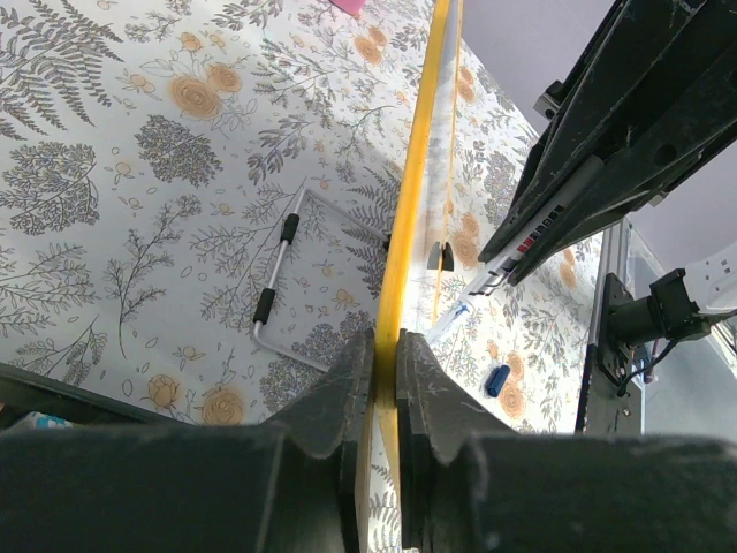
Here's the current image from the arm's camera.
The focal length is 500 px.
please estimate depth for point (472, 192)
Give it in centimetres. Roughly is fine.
About 62 centimetres.
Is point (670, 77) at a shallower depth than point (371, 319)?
Yes.
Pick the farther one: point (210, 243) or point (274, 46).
Point (274, 46).
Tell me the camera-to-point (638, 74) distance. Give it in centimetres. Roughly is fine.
About 17 centimetres.
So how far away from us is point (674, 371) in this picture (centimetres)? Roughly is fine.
About 80 centimetres.
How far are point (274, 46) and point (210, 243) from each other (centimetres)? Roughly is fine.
About 24 centimetres.
